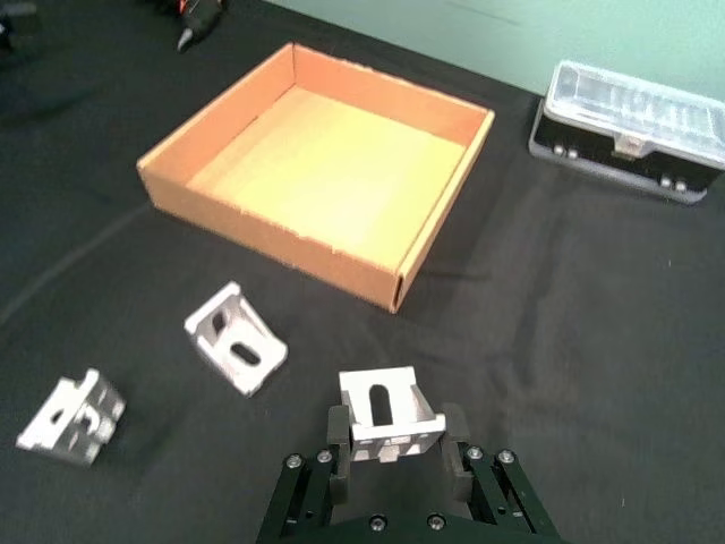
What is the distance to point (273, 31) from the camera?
0.506m

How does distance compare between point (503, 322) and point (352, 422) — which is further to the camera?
point (503, 322)

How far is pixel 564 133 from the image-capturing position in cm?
38.5

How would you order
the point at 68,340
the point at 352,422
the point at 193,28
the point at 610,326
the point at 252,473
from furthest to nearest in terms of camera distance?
the point at 193,28, the point at 610,326, the point at 68,340, the point at 252,473, the point at 352,422

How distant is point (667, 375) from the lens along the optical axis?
28.8 centimetres

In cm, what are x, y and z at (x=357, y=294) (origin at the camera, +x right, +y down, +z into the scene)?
(-0.3, 1.4, 29.9)

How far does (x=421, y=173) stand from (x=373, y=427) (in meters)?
0.271

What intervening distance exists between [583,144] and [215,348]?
13.51 inches

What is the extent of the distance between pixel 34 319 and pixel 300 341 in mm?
163

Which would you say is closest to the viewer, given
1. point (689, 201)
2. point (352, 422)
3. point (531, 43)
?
point (352, 422)

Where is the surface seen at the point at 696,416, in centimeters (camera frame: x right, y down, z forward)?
(20.6, 8.9, 27.3)

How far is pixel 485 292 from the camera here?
0.314 metres

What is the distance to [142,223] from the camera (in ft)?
1.056

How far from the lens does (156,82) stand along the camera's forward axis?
0.429 metres

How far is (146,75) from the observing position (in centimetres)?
43.4

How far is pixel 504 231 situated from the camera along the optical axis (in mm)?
352

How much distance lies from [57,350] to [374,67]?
0.397 meters

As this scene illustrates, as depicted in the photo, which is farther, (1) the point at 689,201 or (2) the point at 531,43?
(2) the point at 531,43

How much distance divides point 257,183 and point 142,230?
0.093 meters

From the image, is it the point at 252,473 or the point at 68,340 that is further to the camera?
the point at 68,340

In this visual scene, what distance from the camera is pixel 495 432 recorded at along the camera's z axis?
255mm

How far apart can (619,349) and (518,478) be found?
207 mm

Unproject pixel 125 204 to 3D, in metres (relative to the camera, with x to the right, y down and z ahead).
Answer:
(-0.177, -0.051, 0.332)
